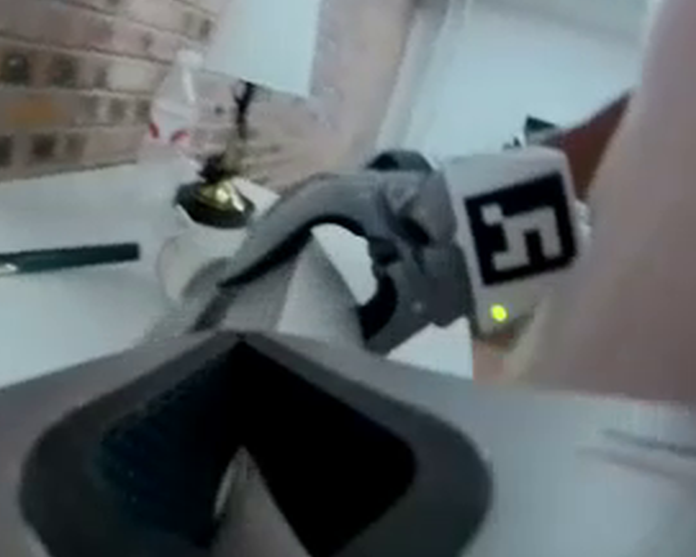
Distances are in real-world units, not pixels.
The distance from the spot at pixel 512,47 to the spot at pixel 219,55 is 3.322 metres.
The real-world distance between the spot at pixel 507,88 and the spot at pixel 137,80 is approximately 3.239 metres.
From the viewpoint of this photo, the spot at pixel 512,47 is 2.897 metres away.
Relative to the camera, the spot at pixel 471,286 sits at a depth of 0.233 metres.
